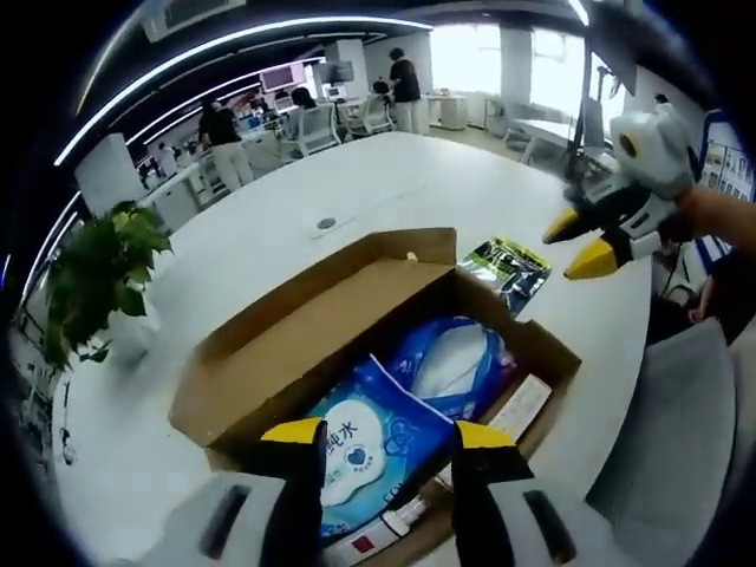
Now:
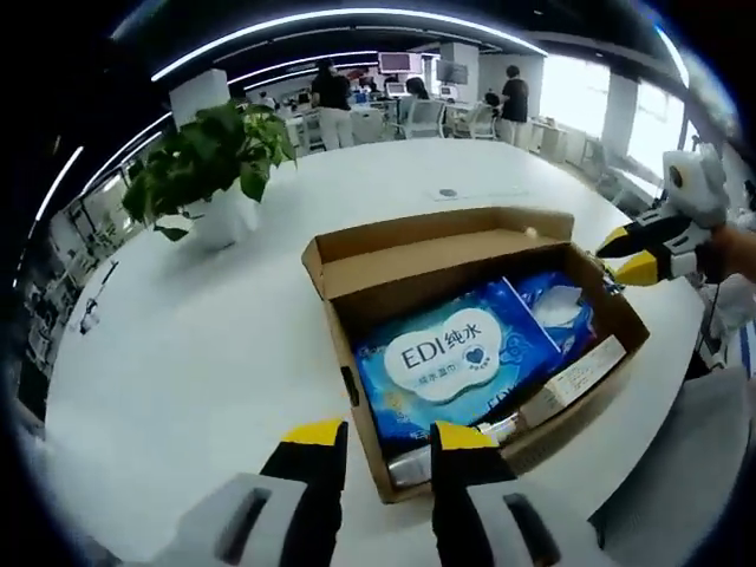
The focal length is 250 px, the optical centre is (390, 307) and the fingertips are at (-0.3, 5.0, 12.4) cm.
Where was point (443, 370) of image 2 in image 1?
[330, 476]
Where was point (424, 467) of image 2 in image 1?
[344, 557]
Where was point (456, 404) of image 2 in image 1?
[355, 502]
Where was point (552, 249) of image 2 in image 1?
[435, 284]
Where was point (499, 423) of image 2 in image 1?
[404, 507]
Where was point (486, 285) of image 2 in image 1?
[352, 371]
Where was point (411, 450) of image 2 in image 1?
[330, 545]
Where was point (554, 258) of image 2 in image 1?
[440, 293]
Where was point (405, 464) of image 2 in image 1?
[329, 557]
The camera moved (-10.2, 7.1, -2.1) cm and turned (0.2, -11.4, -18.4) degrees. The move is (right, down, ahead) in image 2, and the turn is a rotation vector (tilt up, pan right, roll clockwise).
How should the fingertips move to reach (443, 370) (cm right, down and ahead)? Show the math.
Match in image 1: (330, 476)
Lens distortion: too large to triangulate
Depth by eye ≈ 20.1 cm
Right of the camera ≈ 4.4 cm
Down from the camera ≈ 5.2 cm
From the fingertips = (right, down, depth) − fingertips = (4.4, 5.2, 20.1) − (-0.3, 5.0, 12.4) = (4.7, 0.2, 7.7) cm
If I closed now, would that point be between the fingertips? no
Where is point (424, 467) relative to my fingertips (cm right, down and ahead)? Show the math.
Match in image 1: (344, 557)
Lens distortion: too large to triangulate
Depth by eye ≈ 15.7 cm
Right of the camera ≈ 2.6 cm
Down from the camera ≈ 11.9 cm
From the fingertips = (right, down, depth) − fingertips = (2.6, 11.9, 15.7) − (-0.3, 5.0, 12.4) = (2.9, 6.9, 3.3) cm
If I closed now, would that point be between the fingertips? no
